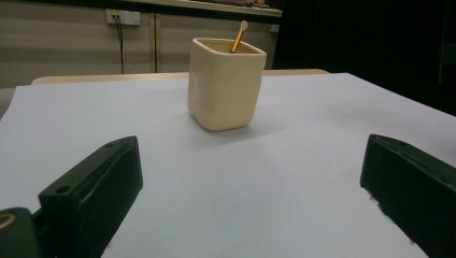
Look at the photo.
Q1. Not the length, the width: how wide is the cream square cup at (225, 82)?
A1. 9.6 cm

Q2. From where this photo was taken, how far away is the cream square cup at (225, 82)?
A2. 28.2 cm

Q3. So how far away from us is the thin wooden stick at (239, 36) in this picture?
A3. 33.8 cm

